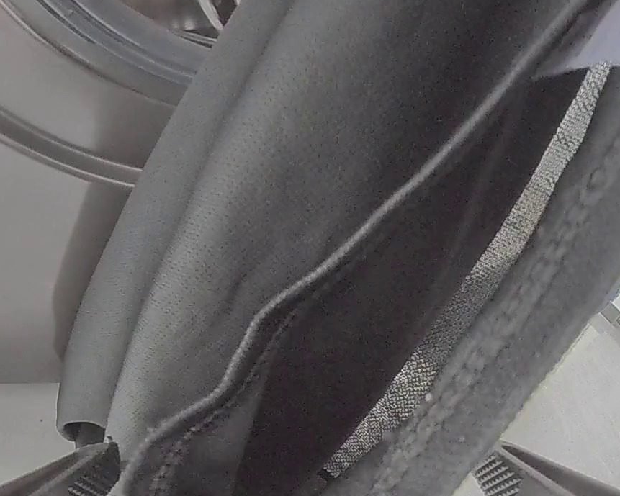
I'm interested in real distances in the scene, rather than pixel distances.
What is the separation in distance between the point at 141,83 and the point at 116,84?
13mm

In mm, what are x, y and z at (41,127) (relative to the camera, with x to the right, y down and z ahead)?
(-139, -64, 162)

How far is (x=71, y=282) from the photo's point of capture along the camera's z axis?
22.7 cm

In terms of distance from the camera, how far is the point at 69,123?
0.169 m

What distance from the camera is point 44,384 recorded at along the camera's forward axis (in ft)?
0.916

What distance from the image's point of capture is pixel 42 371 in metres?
0.267

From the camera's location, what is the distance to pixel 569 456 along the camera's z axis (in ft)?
2.010

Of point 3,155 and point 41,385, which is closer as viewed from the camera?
point 3,155

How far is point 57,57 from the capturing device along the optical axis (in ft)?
0.484

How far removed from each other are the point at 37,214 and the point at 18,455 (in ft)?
0.689

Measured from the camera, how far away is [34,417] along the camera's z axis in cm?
25.8

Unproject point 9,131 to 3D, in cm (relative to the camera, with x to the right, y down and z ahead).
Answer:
(-15.0, -6.0, 15.0)

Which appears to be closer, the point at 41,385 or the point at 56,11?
the point at 56,11

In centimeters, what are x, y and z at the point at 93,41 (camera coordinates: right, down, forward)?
(-10.3, -10.1, 14.9)

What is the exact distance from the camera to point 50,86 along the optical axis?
0.154 m

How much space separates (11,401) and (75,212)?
0.208 m

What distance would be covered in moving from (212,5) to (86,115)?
0.328 metres

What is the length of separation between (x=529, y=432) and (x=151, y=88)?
79.7 centimetres

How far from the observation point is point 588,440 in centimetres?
70.5

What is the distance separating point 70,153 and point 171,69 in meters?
0.071
